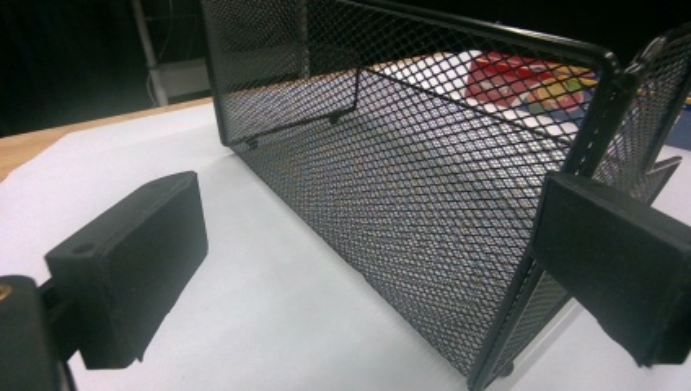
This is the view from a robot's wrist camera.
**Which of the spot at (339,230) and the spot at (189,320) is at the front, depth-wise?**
the spot at (189,320)

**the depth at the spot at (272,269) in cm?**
23.4 cm

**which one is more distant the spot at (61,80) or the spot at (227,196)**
the spot at (61,80)

